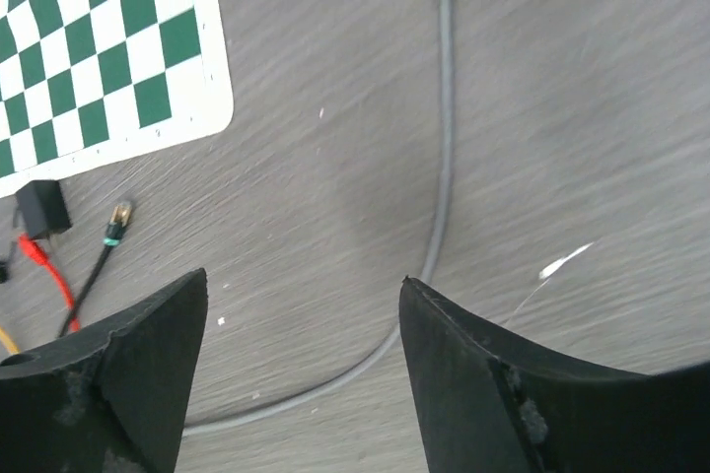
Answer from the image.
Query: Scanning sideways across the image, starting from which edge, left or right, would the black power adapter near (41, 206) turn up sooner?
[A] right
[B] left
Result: B
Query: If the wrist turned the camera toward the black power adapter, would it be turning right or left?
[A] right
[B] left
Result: B
